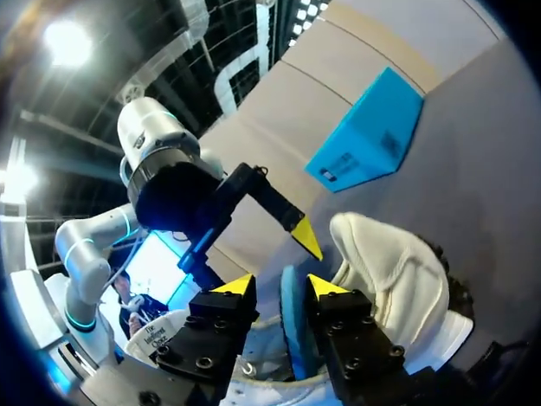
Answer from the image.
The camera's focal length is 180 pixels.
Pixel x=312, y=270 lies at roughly 37 centimeters from the camera.
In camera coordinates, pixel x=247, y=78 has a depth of 452 centimeters.
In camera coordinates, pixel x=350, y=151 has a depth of 36 centimeters.
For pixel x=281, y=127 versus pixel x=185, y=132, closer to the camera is pixel x=185, y=132.
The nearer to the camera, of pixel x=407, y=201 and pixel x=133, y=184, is pixel x=133, y=184.
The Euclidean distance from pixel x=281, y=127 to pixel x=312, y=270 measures 172 centimeters.
